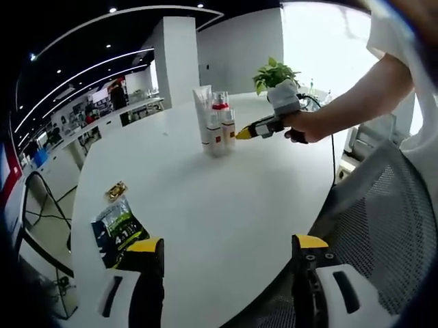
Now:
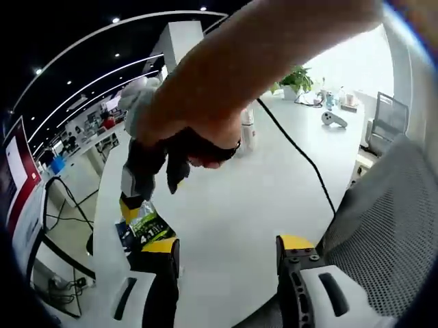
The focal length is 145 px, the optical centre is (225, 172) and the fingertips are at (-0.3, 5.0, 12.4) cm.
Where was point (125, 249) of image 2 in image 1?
[100, 250]
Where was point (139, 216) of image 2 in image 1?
[115, 216]
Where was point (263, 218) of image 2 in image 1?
[243, 218]
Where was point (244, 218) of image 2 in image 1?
[225, 217]
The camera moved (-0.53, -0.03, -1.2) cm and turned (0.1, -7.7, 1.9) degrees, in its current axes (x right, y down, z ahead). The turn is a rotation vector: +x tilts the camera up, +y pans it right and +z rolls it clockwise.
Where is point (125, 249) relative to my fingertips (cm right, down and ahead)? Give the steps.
Match in image 1: (100, 250)
Lens distortion: too large to triangulate
Depth by eye ≈ 20.0 cm
Right of the camera ≈ -19.4 cm
Down from the camera ≈ 15.0 cm
Offset = (right, down, depth) - fingertips = (-19.4, 15.0, 20.0) - (-0.3, 5.0, 12.4) = (-19.1, 10.0, 7.6) cm
Would the fingertips close on that exact spot? no
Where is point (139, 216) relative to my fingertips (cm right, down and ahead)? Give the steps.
Match in image 1: (115, 216)
Lens distortion: too large to triangulate
Depth by eye ≈ 26.6 cm
Right of the camera ≈ -18.7 cm
Down from the camera ≈ 9.8 cm
Offset = (right, down, depth) - fingertips = (-18.7, 9.8, 26.6) - (-0.3, 5.0, 12.4) = (-18.4, 4.8, 14.2) cm
Would the fingertips close on that exact spot? no
